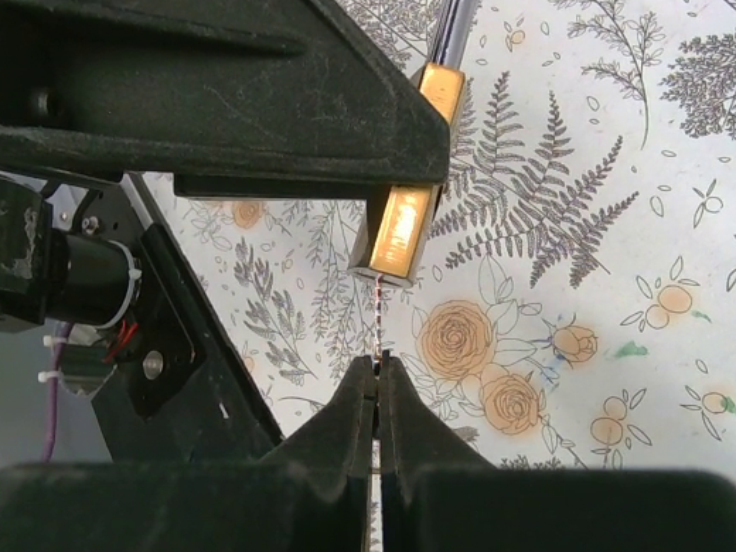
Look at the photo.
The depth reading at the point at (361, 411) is 0.10 metres.
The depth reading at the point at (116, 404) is 0.41 metres.
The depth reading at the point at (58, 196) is 0.48 metres.
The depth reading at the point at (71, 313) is 0.38 metres.
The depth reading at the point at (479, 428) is 0.26 metres.
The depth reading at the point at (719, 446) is 0.20 metres.
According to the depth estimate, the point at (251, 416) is 0.34 metres from the camera.
